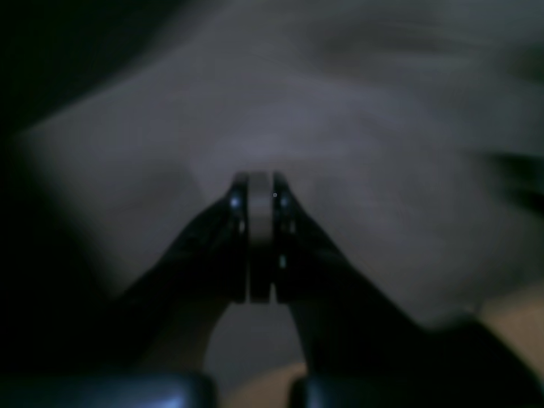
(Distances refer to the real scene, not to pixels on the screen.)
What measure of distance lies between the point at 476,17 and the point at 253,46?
110 millimetres

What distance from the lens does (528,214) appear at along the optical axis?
163 mm

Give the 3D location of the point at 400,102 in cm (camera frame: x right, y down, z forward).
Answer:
(6.6, -5.2, 16.3)

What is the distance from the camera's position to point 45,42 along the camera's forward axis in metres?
0.18

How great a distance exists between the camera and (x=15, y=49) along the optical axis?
186mm

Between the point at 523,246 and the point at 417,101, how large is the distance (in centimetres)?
9.4

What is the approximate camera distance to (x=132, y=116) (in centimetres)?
18.2

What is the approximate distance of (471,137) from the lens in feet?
0.53

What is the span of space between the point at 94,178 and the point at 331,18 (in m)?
0.17

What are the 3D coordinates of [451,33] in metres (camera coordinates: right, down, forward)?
(0.088, -0.084, 0.155)

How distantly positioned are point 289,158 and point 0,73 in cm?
19.8

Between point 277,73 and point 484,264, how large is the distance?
0.15m

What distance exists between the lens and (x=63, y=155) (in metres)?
0.20

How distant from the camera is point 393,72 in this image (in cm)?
16.1

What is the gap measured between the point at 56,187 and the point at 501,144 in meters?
0.27

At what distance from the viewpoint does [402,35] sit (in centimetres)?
15.7

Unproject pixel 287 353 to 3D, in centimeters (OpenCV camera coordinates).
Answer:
(1.0, 9.8, 20.0)

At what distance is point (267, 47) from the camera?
166mm
